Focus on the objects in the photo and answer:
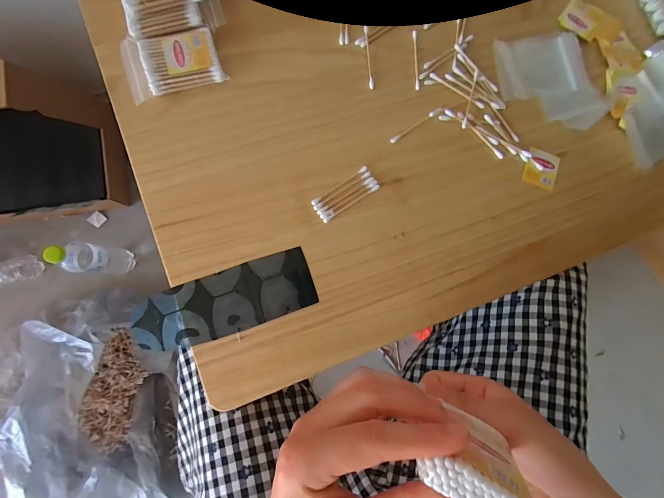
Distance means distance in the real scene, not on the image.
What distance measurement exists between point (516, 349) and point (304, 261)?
0.258 meters

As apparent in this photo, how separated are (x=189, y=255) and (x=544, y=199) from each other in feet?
1.294

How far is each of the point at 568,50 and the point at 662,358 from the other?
1.402 meters

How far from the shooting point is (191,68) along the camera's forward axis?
29.3 cm

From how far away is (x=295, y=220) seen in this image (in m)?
0.309

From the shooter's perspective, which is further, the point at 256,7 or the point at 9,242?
the point at 9,242

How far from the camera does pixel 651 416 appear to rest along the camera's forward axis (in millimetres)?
1205

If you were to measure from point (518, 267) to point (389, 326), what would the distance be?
16.7 centimetres

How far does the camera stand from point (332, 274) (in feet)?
1.002

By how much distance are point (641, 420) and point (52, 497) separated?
6.390ft

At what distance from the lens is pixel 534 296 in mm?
346

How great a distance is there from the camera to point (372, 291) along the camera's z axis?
0.308m

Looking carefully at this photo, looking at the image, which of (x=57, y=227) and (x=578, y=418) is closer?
(x=578, y=418)

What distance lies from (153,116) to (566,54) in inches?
18.90

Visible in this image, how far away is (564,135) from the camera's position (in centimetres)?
35.6

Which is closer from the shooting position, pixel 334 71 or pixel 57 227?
pixel 334 71

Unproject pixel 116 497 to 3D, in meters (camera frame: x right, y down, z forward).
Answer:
(-0.467, 0.538, 0.645)

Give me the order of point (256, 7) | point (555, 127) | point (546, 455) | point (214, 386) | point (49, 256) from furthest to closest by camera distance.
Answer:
point (49, 256)
point (555, 127)
point (256, 7)
point (214, 386)
point (546, 455)

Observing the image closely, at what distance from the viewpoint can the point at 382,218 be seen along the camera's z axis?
1.041 feet

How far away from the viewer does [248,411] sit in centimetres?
30.6

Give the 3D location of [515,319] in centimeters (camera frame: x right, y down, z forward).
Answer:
(21.7, 8.3, 35.2)

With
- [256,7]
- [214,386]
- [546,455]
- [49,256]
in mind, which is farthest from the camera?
[49,256]

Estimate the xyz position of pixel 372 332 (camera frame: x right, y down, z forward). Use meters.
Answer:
(0.041, 0.085, 0.303)
